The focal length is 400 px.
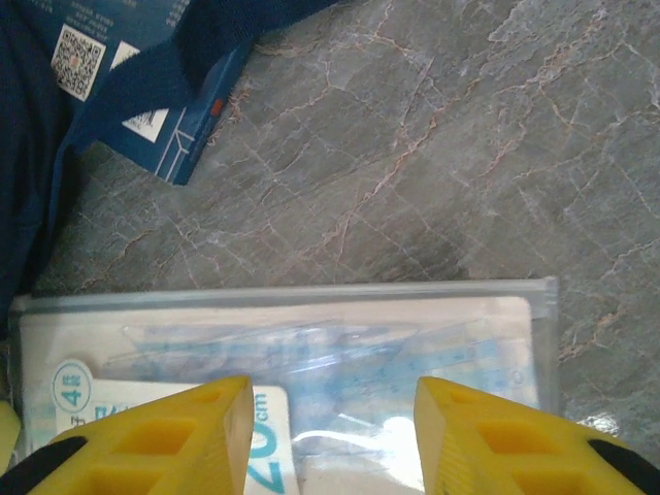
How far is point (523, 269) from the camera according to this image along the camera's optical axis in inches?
5.46

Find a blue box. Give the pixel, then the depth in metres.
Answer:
(94,46), 0.165 metres

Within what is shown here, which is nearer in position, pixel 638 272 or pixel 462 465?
pixel 462 465

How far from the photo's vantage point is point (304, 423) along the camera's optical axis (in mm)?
151

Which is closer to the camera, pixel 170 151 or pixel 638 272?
pixel 638 272

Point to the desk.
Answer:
(485,155)

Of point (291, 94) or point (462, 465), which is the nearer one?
point (462, 465)

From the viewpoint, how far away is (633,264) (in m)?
0.131

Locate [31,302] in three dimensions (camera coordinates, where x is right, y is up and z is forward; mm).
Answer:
(-139, -27, 184)

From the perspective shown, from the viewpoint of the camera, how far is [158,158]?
16.3cm

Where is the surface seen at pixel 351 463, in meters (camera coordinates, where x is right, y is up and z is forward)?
(0.006, -0.080, 0.146)

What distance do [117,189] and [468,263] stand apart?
0.150 meters

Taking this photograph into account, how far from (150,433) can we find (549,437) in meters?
0.068

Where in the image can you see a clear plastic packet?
(434,330)

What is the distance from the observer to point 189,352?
165mm

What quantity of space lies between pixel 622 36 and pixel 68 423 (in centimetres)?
25.9

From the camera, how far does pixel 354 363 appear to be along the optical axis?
14.9cm

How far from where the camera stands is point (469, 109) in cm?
14.5

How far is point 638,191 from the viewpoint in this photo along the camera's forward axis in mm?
132

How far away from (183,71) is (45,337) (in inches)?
5.23
